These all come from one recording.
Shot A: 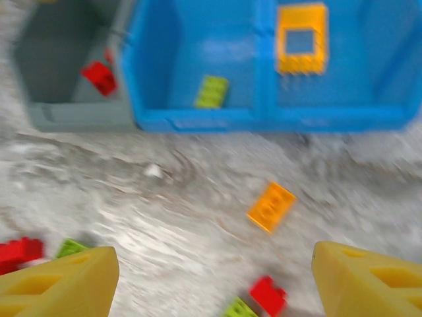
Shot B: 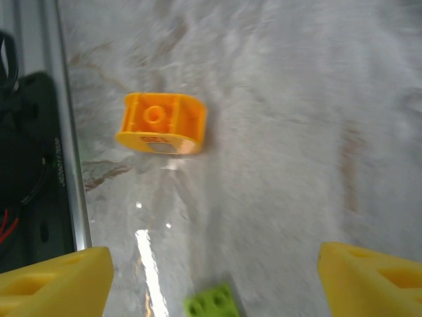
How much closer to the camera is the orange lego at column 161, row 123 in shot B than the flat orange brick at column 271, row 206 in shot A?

99mm.

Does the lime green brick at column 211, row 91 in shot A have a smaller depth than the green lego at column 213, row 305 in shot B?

No.

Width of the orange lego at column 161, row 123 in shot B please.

About 59mm.

